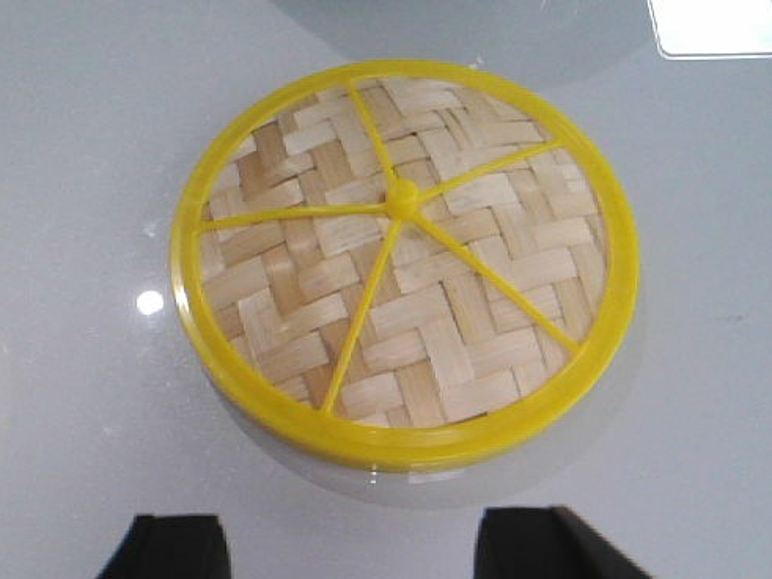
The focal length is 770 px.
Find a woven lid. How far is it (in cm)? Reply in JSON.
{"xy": [403, 247], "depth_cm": 34.4}
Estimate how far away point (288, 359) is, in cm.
33.7
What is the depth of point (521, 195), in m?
0.361
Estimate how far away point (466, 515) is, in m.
0.330
